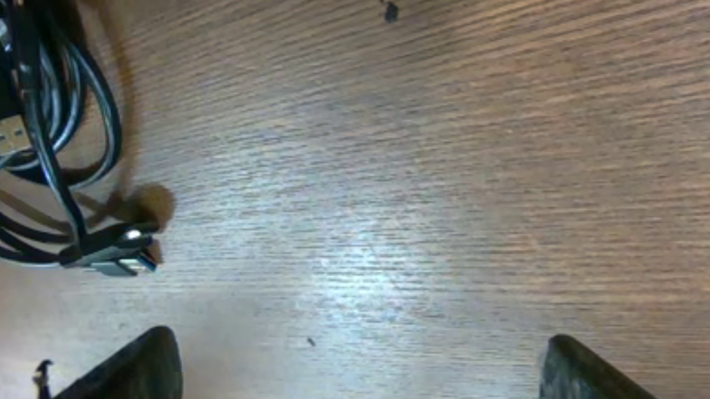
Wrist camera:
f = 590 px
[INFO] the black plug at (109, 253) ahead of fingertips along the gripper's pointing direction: 14.9 centimetres.
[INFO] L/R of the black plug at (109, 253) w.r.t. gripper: Left.
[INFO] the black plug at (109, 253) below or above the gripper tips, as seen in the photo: Above.
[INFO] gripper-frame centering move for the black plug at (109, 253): Left by 11.6 centimetres / down by 8.4 centimetres.
